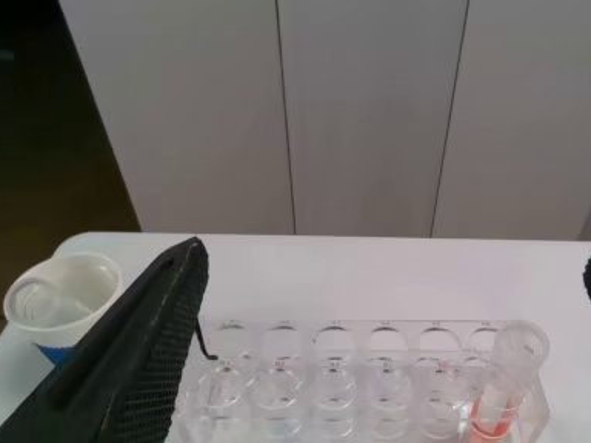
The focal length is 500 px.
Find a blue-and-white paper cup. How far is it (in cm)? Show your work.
Location: (59, 299)
Endpoints: (26, 335), (97, 254)
Size in pixels = √((97 - 26)² + (335 - 254)²) = 108 px
True size ≈ 7.5 cm
Depth = focal length · true size / size in pixels = 500 · 7.5 / 108 = 34.7 cm
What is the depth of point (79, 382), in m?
0.08
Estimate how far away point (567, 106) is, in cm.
96.9
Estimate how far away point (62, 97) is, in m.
2.37
